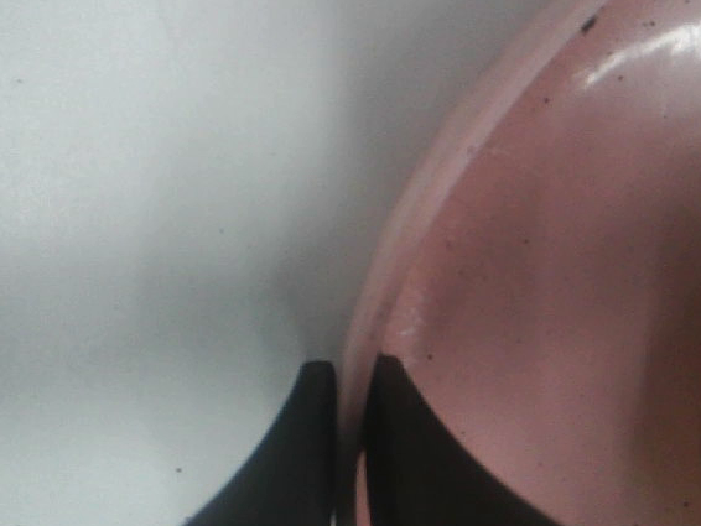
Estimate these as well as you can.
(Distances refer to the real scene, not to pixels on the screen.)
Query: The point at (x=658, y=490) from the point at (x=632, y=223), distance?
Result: Approx. 64 millimeters.
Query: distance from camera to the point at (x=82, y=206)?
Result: Approx. 102 millimeters.
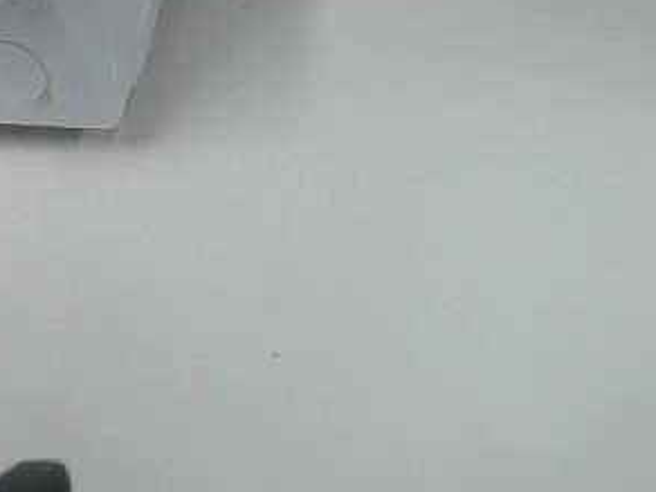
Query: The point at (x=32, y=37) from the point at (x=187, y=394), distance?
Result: Approx. 164 millimeters.
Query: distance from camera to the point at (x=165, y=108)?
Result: Approx. 536 millimeters.
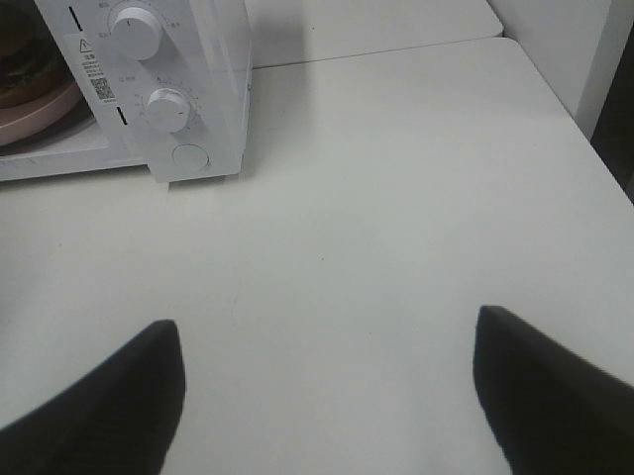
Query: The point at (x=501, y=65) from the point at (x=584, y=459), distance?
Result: Approx. 615 millimeters.
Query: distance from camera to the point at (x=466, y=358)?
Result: Approx. 119 millimeters.
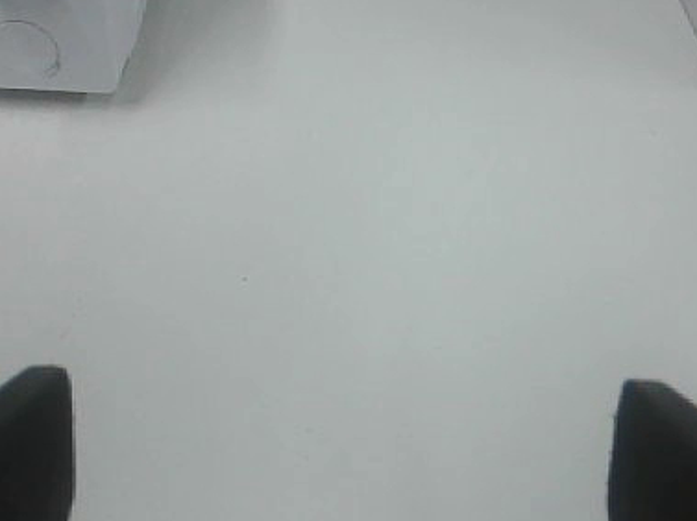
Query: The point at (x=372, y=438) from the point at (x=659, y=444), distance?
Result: Approx. 284 millimeters.
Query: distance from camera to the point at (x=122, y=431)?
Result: Approx. 385 millimeters.
